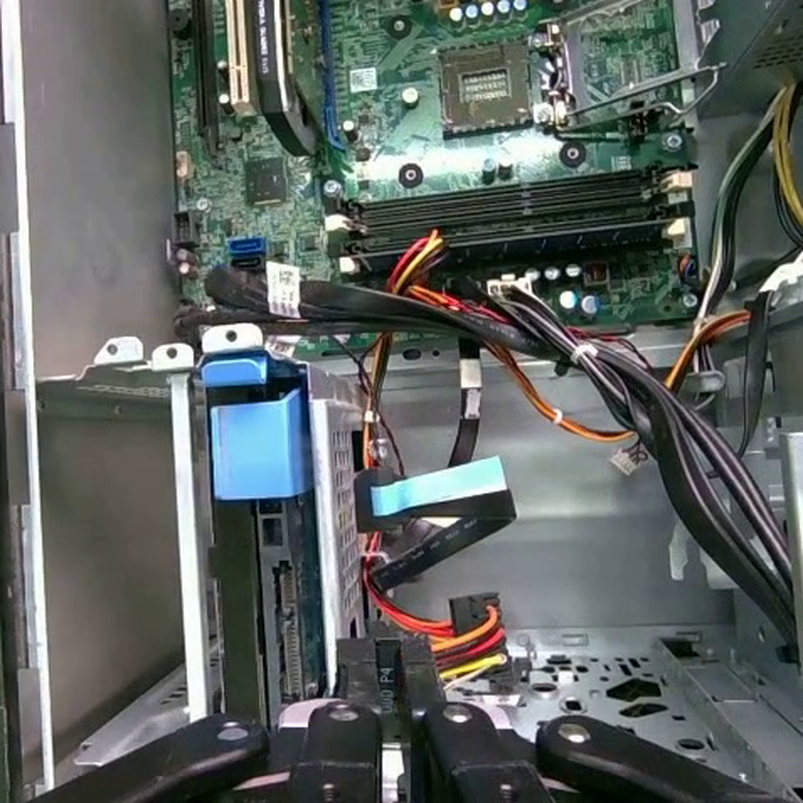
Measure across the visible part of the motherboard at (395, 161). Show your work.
Actual span ≈ 24.1 cm
Opposite edges: (177, 161), (692, 161)
Span in pixels = 692 - 177 = 515 px
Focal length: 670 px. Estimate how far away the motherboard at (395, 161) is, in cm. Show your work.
Distance from the camera = focal length × actual span / span in pixels = 670 × 24.1 / 515 = 31.4 cm
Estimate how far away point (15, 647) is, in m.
0.180
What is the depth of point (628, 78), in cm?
29.8
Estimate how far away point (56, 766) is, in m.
0.188
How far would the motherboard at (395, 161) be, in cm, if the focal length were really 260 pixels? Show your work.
Distance from the camera = focal length × actual span / span in pixels = 260 × 24.1 / 515 = 12.2 cm
